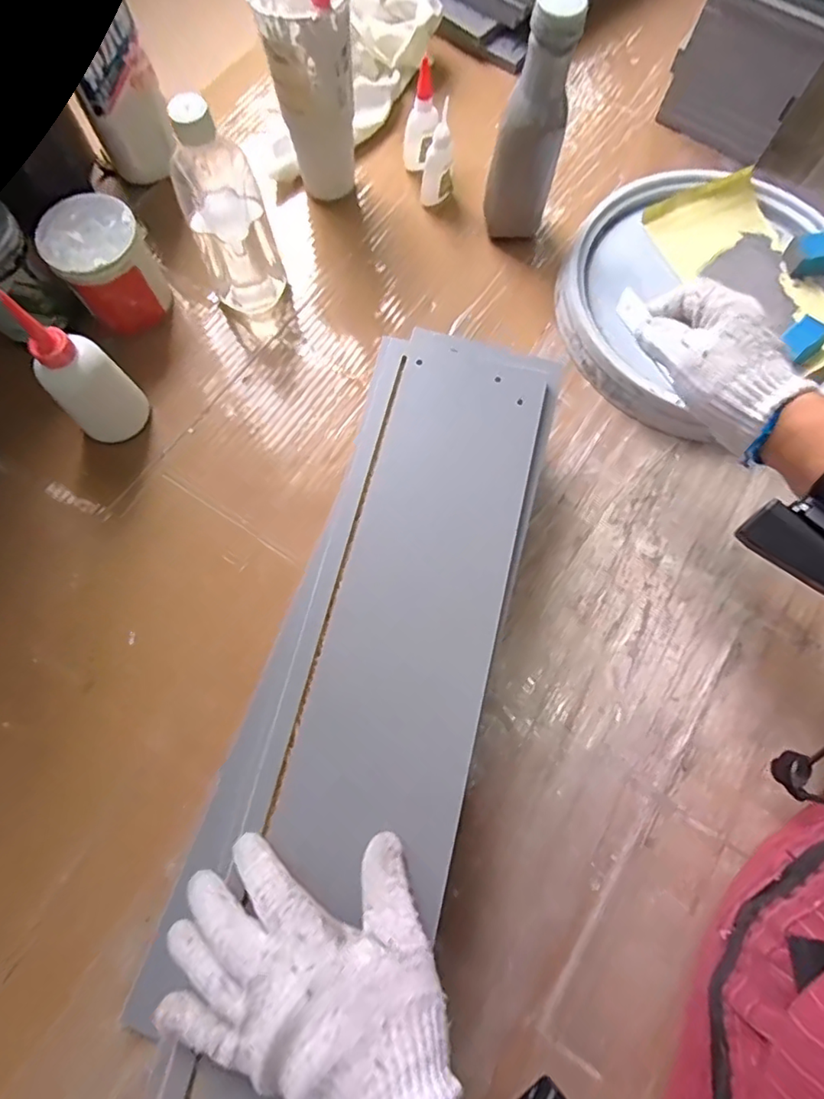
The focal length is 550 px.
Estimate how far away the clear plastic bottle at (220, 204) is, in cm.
48.7
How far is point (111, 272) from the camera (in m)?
0.480
